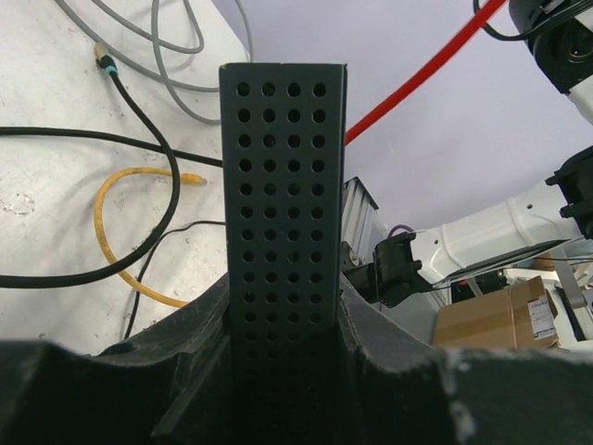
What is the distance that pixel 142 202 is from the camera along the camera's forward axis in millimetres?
409

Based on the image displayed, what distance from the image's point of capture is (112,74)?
16.91 inches

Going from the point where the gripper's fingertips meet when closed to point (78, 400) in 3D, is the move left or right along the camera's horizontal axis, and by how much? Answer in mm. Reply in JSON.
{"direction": "left", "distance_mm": 18}

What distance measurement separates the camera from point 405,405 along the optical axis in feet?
0.122

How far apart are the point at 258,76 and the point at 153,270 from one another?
34.5 cm

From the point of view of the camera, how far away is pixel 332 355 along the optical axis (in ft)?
0.259

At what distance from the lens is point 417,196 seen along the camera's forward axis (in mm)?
852

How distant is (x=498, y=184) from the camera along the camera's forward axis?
2.587 feet

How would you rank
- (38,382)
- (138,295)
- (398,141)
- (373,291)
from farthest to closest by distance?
(398,141) → (373,291) → (138,295) → (38,382)

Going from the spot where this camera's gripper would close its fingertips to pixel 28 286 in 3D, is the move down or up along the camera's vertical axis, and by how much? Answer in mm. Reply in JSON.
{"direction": "down", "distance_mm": 29}

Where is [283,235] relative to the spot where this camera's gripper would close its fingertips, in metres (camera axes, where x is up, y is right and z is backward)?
(0.016, 0.000, 0.061)

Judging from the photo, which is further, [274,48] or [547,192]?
[274,48]

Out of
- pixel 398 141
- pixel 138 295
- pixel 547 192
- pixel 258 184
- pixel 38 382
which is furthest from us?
pixel 398 141

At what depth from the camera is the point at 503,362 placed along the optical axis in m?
0.033

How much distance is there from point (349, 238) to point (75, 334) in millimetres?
524

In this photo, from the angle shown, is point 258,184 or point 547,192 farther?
point 547,192

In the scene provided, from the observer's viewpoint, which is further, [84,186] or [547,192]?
[547,192]

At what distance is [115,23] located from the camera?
1.554ft

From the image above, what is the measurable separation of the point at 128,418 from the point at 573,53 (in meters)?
0.340

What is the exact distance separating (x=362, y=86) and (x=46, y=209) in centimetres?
58.1

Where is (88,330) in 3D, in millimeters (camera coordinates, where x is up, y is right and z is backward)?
(-87, -167, -321)

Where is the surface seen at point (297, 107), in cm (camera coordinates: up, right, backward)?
(2.3, 0.0, -8.0)

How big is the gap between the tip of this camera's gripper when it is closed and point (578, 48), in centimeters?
27.0

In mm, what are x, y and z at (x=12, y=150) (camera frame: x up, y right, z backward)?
(58, -230, -326)

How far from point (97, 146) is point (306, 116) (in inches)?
14.62

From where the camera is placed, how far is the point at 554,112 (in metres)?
0.682

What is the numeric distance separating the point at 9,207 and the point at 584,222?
21.44 inches
